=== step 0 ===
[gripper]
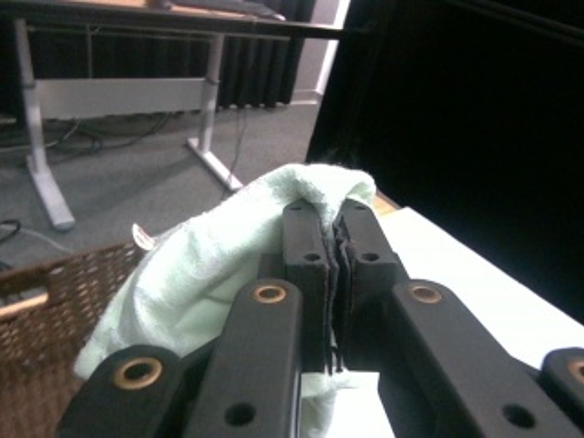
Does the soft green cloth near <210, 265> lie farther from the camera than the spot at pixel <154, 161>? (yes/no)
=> no
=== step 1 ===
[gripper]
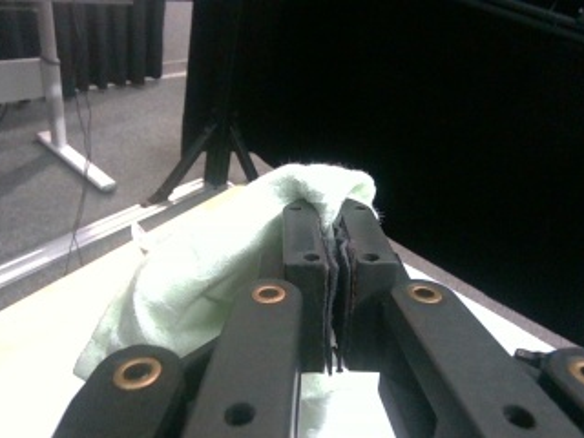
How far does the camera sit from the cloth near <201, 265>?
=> The camera's distance to the cloth near <201, 265> comes out to 0.4 feet.
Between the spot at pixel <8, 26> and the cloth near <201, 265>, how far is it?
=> Going straight from the cloth near <201, 265> to the spot at pixel <8, 26> covers 7.4 feet.
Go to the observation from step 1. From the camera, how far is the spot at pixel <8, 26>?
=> From where the picture was taken, the spot at pixel <8, 26> is about 5.8 feet away.
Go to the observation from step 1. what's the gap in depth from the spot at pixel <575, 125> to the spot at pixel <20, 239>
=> Behind the spot at pixel <575, 125>, at a greater camera distance, sits the spot at pixel <20, 239>, by 1.0 feet.
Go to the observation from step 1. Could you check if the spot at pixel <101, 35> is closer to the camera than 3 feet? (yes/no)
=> no
